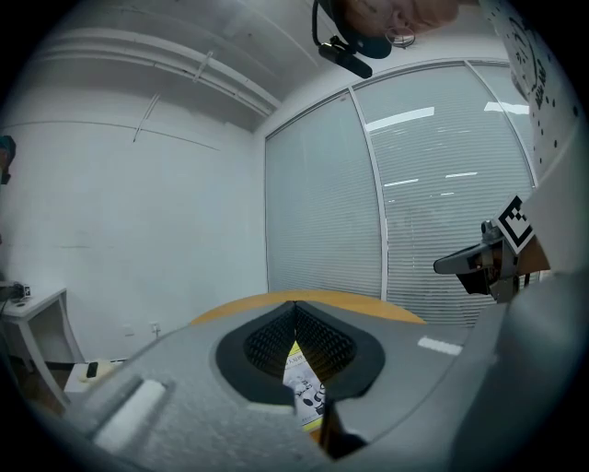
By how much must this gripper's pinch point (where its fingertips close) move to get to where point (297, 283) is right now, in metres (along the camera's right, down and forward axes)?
(0.030, 0.377, 1.081)

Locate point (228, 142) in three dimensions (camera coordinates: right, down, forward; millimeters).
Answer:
(-835, -1195, 1507)

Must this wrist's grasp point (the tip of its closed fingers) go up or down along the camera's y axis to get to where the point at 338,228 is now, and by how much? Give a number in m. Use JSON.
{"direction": "up", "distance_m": 0.103}

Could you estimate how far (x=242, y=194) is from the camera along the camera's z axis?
161.3 cm

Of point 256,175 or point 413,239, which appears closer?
point 413,239

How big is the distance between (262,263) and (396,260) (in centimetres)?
122.1

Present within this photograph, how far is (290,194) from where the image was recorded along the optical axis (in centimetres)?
129.3

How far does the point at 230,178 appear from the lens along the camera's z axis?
4.950ft

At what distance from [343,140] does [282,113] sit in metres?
1.07

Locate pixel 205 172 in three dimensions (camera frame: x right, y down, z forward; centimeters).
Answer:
(-94.9, -67.3, 128.7)

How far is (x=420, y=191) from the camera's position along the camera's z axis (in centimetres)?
63.0

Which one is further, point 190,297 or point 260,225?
point 260,225

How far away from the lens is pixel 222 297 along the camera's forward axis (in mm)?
1281

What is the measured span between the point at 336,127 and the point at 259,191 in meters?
1.05

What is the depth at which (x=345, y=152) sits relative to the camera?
3.109 ft

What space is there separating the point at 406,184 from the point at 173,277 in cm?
190.5

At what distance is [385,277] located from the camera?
2.418 feet

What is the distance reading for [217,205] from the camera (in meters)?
1.37

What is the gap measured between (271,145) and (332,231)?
1.34m

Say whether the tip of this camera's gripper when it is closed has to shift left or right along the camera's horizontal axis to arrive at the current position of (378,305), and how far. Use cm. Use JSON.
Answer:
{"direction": "right", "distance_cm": 44.0}

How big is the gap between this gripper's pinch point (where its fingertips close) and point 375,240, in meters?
0.86

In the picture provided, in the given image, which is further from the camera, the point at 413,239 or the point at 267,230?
the point at 267,230

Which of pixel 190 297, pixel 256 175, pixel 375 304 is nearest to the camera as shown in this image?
pixel 375 304

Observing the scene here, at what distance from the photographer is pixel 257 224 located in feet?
5.10

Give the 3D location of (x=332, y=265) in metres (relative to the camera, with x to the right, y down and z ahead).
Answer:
(0.289, 0.229, 0.991)

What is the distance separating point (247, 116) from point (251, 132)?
1.059 ft

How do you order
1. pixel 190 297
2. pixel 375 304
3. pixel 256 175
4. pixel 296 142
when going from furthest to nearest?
1. pixel 256 175
2. pixel 296 142
3. pixel 190 297
4. pixel 375 304
